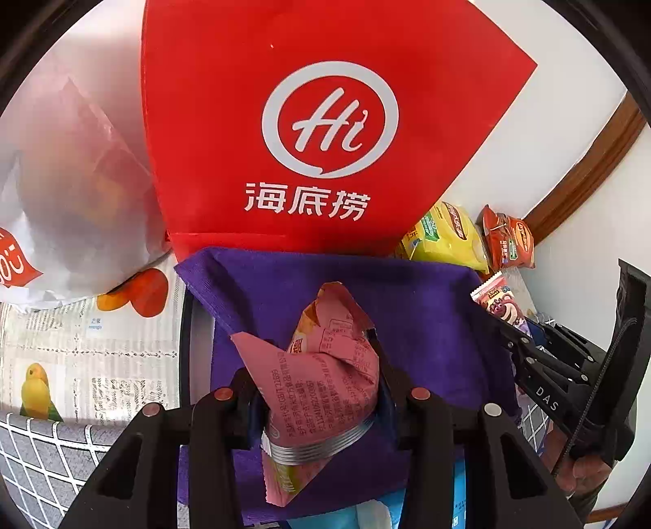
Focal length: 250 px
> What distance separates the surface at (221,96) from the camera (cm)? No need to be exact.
10
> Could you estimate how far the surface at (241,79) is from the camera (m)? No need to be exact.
0.09
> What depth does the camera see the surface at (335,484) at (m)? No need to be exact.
0.15
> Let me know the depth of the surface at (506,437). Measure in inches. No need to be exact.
2
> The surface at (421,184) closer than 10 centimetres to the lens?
no
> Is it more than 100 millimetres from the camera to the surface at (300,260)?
yes
